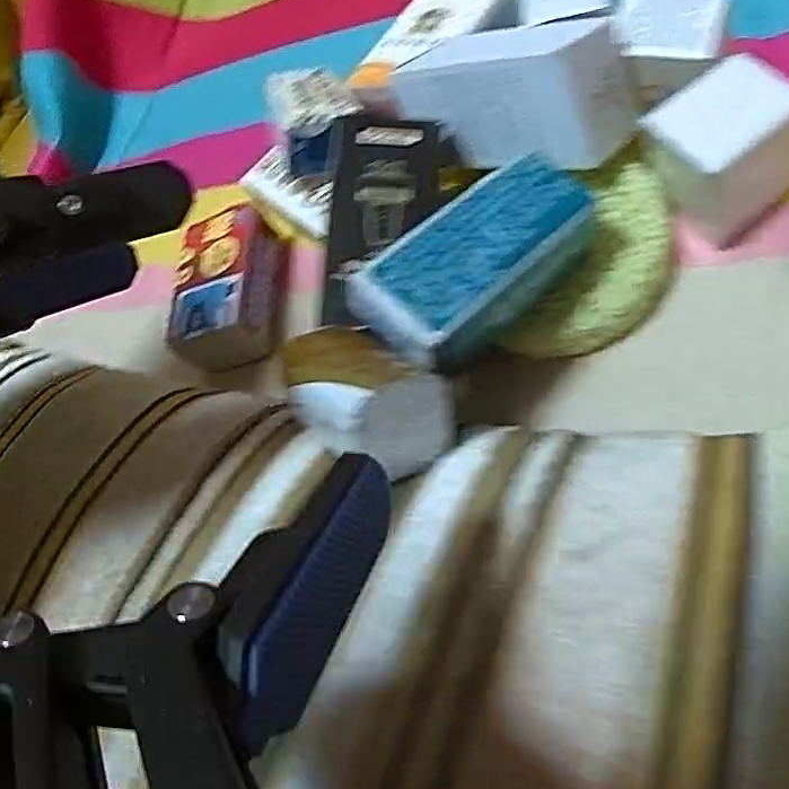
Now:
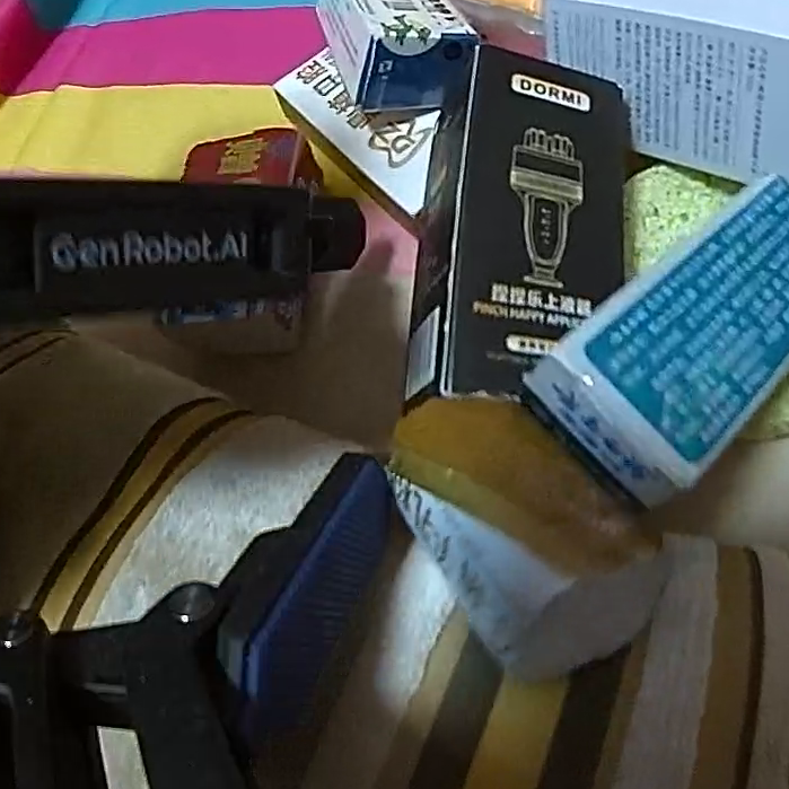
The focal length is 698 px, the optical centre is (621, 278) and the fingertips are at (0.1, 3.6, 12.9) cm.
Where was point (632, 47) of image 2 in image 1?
[444, 92]
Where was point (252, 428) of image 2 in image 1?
[205, 402]
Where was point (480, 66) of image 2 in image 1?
[340, 130]
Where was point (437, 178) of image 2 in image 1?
[329, 211]
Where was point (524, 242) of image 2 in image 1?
[363, 233]
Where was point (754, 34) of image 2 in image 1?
[506, 61]
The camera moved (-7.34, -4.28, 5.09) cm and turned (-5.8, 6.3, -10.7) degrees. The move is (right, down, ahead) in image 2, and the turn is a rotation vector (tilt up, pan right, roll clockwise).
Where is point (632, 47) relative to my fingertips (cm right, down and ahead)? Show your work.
Match in image 1: (444, 92)
Lens distortion: small
Corrected for the turn = (444, 92) rotated by (5.8, -6.3, 10.7) degrees = (400, -33)
Shift in x = 400 - 632 = -232 px
Pixels from centre = 400 - 621 = -221 px
Depth = (focal length · move right - pixels from centre · move ahead) / shift = (698 · (-7.34) - (-221) · 5.09) / (-232) = (-5123.32 - (-1124.89)) / (-232) = -3998.43 / (-232) = 17.2 cm
Right of the camera ≈ 0.3 cm
Down from the camera ≈ -5.9 cm
From the fingertips = (right, down, depth) - fingertips = (0.3, -5.9, 17.2) - (0.1, 3.6, 12.9) = (0.2, -9.5, 4.3) cm
Would the fingertips close on that exact spot? no
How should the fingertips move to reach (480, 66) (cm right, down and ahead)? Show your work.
Match in image 1: (340, 130)
Lens distortion: too large to triangulate
Depth by eye ≈ 15.1 cm
Right of the camera ≈ -3.2 cm
Down from the camera ≈ -4.8 cm
From the fingertips = (right, down, depth) - fingertips = (-3.2, -4.8, 15.1) - (0.1, 3.6, 12.9) = (-3.3, -8.4, 2.2) cm
Would the fingertips close on that exact spot? no
